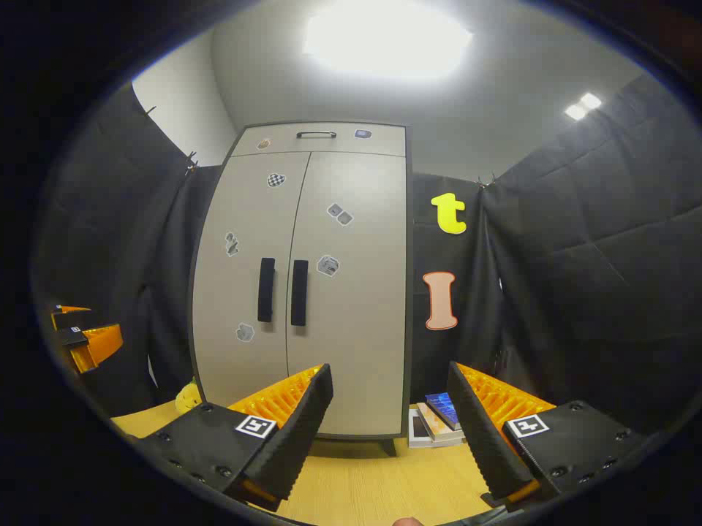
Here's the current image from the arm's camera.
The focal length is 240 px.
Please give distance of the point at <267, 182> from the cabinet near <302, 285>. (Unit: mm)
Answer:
The Euclidean distance from the point at <267, 182> to the cabinet near <302, 285> measures 322 mm.
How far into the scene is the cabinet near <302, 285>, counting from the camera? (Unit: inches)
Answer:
The depth of the cabinet near <302, 285> is 18.0 in.
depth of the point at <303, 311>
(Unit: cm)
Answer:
The point at <303, 311> is at a depth of 44.9 cm.
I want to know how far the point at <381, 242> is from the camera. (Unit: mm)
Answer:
The point at <381, 242> lies at roughly 504 mm from the camera.
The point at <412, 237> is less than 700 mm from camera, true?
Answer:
Yes
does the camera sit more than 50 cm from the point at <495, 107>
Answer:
Yes
